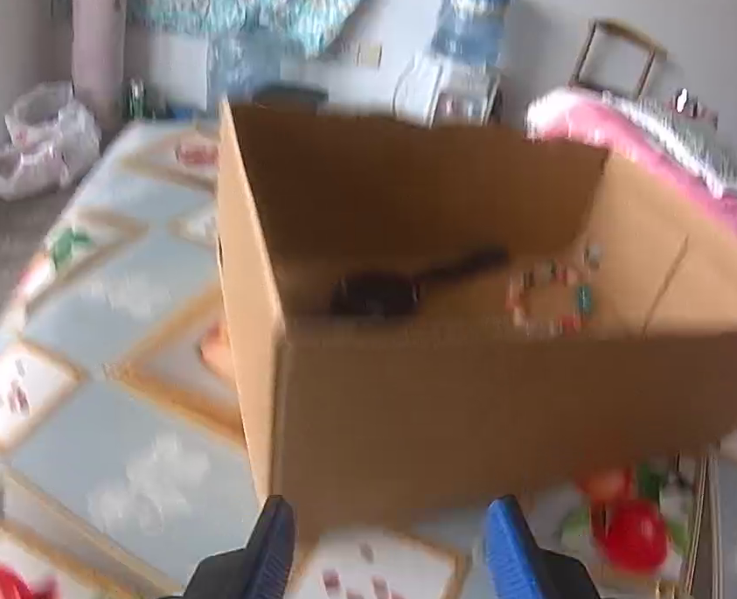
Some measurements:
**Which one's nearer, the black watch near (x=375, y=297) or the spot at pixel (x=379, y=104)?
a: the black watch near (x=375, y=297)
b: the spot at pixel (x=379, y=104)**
a: the black watch near (x=375, y=297)

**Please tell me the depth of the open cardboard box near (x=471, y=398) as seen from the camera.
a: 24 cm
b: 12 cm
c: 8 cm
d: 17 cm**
d: 17 cm

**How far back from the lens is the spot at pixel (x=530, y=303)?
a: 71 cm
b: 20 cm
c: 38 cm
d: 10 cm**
c: 38 cm

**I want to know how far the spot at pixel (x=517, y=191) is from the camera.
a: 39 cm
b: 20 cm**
a: 39 cm

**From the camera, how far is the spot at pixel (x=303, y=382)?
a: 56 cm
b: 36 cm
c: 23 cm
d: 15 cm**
d: 15 cm

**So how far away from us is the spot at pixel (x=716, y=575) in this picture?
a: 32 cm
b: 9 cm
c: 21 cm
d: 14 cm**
c: 21 cm

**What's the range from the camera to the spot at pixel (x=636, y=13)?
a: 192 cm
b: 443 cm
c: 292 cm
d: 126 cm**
a: 192 cm

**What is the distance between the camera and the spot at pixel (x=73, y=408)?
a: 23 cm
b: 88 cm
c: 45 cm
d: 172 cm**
a: 23 cm

